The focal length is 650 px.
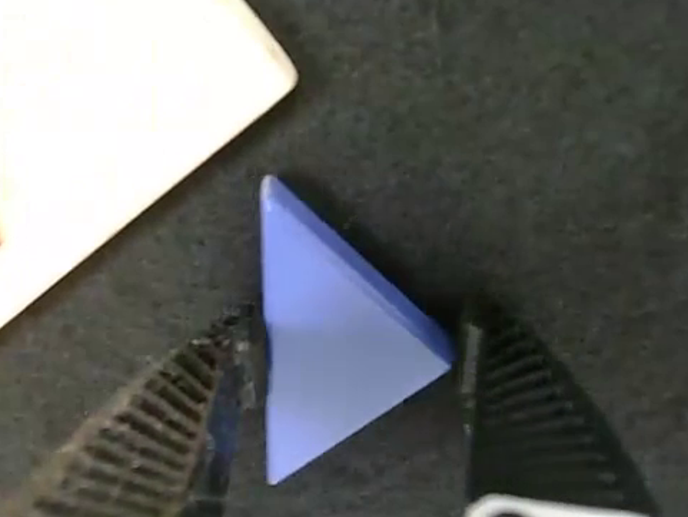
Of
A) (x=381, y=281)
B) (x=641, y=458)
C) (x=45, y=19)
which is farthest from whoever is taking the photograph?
(x=641, y=458)

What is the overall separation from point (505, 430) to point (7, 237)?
0.091 metres

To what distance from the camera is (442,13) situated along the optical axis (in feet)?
0.309

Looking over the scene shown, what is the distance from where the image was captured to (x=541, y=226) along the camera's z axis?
112 millimetres

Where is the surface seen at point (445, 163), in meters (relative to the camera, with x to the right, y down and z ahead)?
(0.017, -0.015, 0.106)

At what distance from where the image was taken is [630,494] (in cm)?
8.4

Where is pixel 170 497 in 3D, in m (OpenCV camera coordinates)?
(-0.023, 0.031, 0.085)

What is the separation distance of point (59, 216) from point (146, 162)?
0.020 meters

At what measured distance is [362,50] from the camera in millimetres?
97

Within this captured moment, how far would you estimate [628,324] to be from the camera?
12.2cm

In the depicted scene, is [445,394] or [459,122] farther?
[445,394]

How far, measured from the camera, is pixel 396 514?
0.497ft

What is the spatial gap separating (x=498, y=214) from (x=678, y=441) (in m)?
0.067

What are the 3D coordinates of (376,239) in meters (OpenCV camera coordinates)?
(0.006, -0.003, 0.114)

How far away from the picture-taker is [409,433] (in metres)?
0.138

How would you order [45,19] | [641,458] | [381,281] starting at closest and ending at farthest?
[45,19]
[381,281]
[641,458]

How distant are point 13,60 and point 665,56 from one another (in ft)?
0.324

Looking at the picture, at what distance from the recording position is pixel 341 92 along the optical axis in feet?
0.330

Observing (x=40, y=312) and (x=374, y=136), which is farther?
(x=40, y=312)

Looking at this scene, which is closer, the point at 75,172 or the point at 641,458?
the point at 75,172

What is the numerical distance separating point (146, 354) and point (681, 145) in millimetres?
102

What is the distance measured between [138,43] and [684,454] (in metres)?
0.132

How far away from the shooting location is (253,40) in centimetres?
9.6
